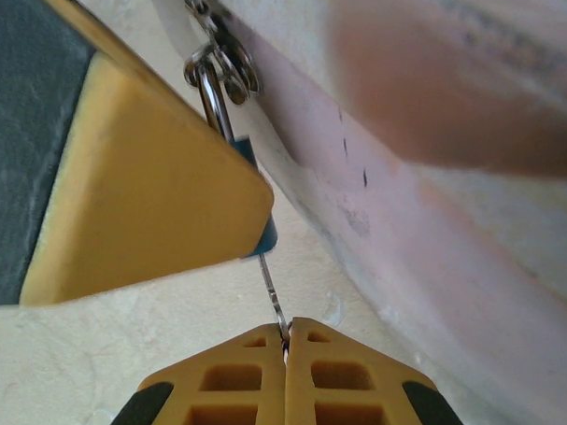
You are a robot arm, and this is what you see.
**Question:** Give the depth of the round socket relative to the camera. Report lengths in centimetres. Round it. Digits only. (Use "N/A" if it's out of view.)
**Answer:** N/A

**Question:** which is deeper the spot at (x=79, y=319) or the shackle
(Use "N/A" if it's out of view.)
**Answer:** spot at (x=79, y=319)

**Question:** Find the depth of the padlock. Report lengths in centimetres. Round it. Digits only. (Use "N/A" if it's out of view.)
**Answer:** 8

